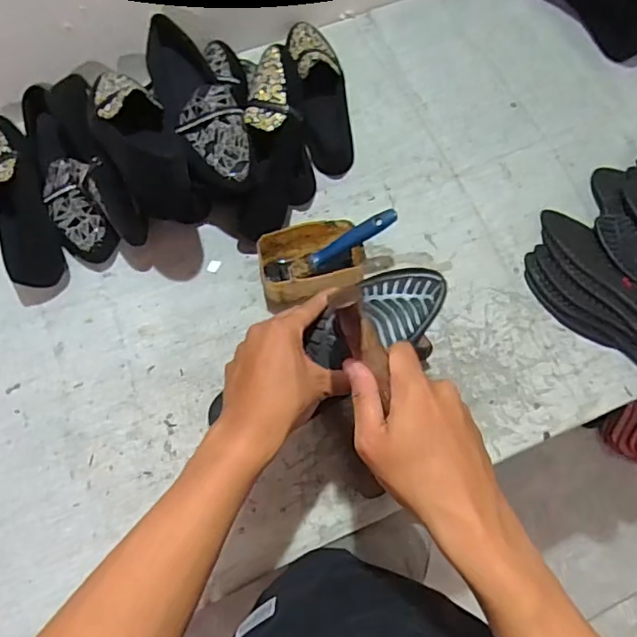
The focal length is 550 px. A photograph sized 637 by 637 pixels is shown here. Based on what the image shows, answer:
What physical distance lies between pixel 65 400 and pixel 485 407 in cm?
49.5

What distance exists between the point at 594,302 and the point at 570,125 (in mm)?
278

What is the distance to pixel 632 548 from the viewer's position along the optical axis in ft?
4.217

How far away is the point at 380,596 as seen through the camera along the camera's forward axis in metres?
0.480

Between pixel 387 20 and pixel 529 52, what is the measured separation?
8.72 inches

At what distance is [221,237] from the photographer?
0.719 metres

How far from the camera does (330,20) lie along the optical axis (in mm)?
834

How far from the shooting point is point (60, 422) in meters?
0.628

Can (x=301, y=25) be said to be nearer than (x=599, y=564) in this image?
Yes

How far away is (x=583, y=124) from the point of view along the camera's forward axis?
2.570ft

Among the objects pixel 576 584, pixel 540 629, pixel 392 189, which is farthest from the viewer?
pixel 576 584

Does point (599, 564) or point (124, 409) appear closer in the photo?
point (124, 409)

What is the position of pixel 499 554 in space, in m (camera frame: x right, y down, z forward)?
(0.109, 0.142, 0.328)

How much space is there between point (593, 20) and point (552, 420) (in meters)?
0.651

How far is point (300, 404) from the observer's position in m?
0.432

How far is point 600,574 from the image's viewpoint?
4.111ft

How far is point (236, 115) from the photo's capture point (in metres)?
0.650

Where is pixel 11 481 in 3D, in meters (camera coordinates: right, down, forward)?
(-0.342, 0.181, 0.606)

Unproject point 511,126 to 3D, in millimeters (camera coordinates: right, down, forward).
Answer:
(278, -277, 787)

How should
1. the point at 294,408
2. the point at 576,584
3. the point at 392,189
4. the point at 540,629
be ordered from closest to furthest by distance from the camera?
1. the point at 540,629
2. the point at 294,408
3. the point at 392,189
4. the point at 576,584

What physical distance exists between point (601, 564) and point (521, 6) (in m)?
1.181

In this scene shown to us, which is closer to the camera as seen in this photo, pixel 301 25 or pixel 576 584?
pixel 301 25

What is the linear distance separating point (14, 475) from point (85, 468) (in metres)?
0.078
